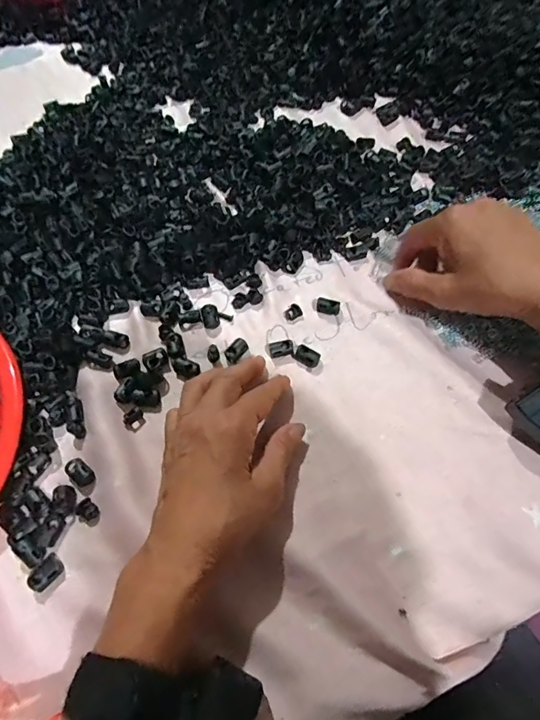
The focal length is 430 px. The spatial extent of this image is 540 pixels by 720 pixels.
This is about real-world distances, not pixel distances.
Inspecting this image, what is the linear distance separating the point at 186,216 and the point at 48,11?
45.7cm

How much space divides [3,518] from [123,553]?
8.8cm

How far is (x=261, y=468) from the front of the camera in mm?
267

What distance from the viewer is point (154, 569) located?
22.3cm

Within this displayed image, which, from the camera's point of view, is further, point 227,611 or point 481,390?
point 481,390

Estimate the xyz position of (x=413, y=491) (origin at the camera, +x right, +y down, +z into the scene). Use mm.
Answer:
(99, 91, 298)

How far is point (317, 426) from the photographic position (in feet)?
1.065

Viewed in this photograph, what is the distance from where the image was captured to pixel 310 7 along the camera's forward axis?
0.511 m

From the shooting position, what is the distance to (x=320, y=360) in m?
0.353

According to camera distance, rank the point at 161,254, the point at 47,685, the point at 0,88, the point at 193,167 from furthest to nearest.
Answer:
the point at 0,88
the point at 193,167
the point at 161,254
the point at 47,685

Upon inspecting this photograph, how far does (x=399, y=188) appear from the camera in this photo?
0.433 meters

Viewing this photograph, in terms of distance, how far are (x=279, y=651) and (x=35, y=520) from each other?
7.15 inches

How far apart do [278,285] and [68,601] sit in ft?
0.929

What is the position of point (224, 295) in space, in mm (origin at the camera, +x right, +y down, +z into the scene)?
(-40, -58, 388)

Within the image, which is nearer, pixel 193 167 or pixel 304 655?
pixel 304 655

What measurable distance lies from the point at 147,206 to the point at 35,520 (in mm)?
290

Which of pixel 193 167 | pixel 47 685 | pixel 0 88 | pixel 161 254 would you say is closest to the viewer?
pixel 47 685

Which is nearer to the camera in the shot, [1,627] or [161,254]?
[1,627]

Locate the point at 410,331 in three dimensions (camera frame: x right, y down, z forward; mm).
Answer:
(117, -24, 360)

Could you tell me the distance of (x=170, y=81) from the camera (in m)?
0.539

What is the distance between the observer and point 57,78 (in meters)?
0.557

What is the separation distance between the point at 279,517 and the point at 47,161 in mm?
395

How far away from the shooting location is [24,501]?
30.1 cm
